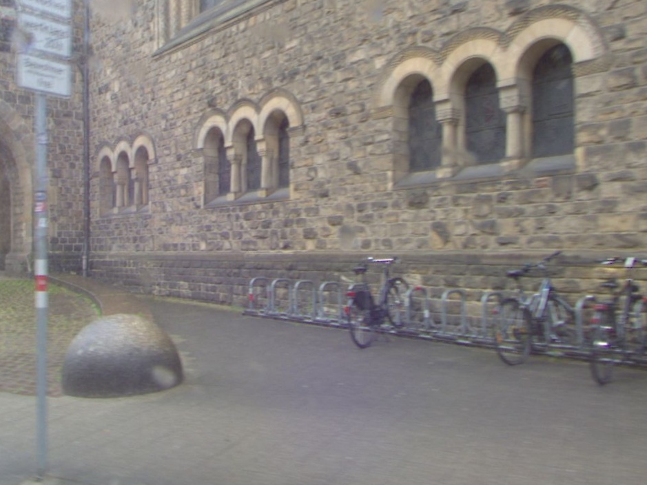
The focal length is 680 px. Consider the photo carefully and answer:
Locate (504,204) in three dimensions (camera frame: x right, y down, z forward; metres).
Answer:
(2.36, -0.48, 9.59)

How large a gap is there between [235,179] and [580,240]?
7.34 meters

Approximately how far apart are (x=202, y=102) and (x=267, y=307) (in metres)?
4.88

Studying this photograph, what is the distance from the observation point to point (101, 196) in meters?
18.6

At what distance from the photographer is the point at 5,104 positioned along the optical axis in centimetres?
1735

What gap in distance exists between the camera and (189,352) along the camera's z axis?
8.67 metres

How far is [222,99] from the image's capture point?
1424 cm

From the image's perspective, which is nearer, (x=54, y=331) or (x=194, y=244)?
(x=54, y=331)

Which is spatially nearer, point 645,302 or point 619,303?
point 619,303

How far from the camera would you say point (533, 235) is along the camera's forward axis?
366 inches

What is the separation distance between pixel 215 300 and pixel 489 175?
21.9 feet

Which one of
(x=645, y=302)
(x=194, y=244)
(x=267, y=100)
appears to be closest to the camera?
(x=645, y=302)

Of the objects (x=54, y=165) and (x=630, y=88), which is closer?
(x=630, y=88)

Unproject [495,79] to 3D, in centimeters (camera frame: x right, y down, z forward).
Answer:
(239, -224, 1019)

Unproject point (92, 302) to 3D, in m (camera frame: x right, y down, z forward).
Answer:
(-4.68, 1.17, 13.19)

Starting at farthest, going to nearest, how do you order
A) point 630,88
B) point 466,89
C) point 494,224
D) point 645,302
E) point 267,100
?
point 267,100 → point 466,89 → point 494,224 → point 630,88 → point 645,302

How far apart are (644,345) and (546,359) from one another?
115cm

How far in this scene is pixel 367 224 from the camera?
11.3 meters

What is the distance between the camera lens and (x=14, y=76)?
3.69 m

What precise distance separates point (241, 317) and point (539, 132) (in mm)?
5743

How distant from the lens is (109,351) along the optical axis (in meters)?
6.44

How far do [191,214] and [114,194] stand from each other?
483 cm

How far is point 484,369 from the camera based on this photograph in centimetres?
769
